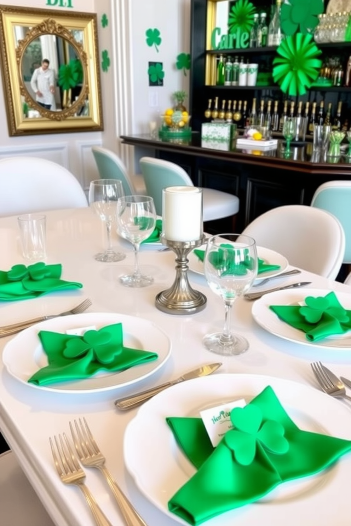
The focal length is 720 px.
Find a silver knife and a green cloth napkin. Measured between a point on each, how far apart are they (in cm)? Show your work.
Silver knife: at (156, 390), depth ≈ 113.6 cm
Green cloth napkin: at (87, 354), depth ≈ 119.2 cm
Difference in the image plane ≈ 12.6 cm
Depth difference = 119.2 - 113.6 = 5.6 cm
Total distance = sqrt(difference in the image plane^2 + depth difference^2) = sqrt(12.6^2 + 5.6^2) = 13.8 cm
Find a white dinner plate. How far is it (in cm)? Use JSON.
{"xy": [261, 255], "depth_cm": 167.7}
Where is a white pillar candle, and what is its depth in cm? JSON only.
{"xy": [182, 213], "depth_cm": 136.2}
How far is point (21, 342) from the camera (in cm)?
124.4
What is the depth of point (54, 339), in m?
1.244
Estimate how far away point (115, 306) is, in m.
1.425
